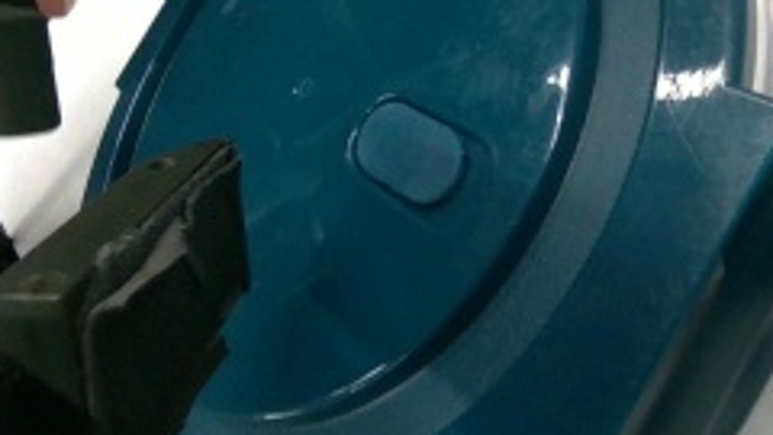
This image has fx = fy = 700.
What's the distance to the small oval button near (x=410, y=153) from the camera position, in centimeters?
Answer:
9.9 centimeters
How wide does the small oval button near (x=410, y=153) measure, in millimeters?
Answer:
11 millimeters
